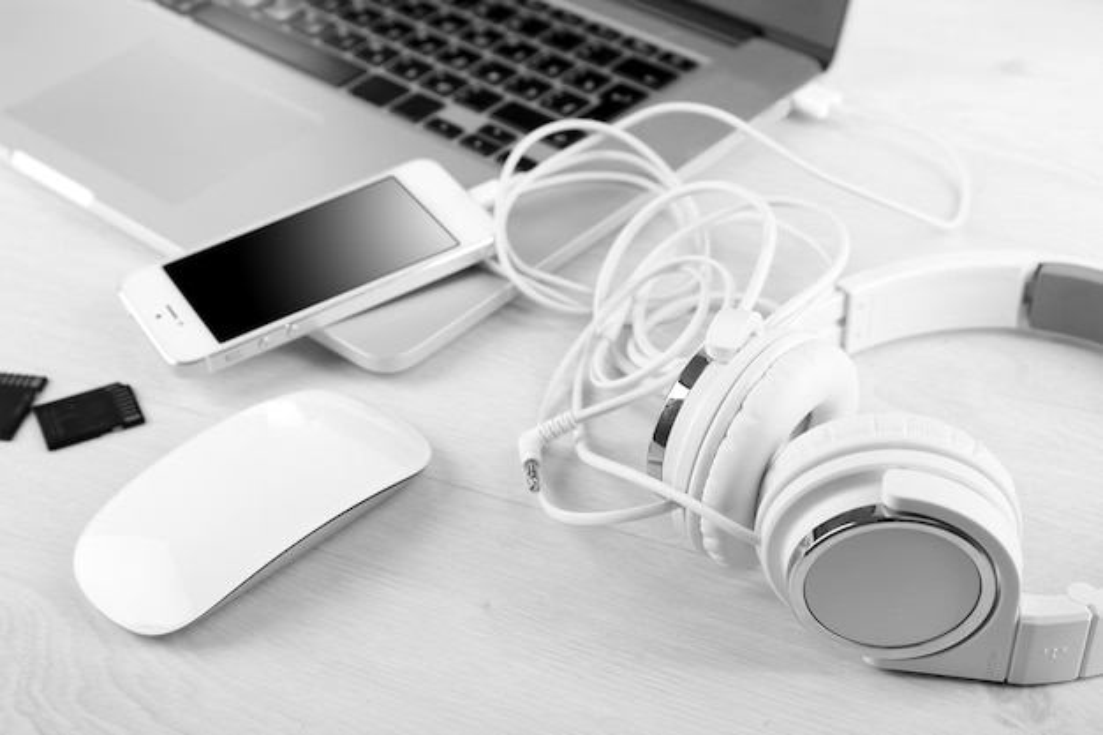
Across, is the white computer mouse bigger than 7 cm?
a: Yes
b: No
b
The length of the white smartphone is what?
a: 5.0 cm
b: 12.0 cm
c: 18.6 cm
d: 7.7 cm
b
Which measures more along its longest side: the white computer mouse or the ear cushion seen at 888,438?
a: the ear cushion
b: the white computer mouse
b
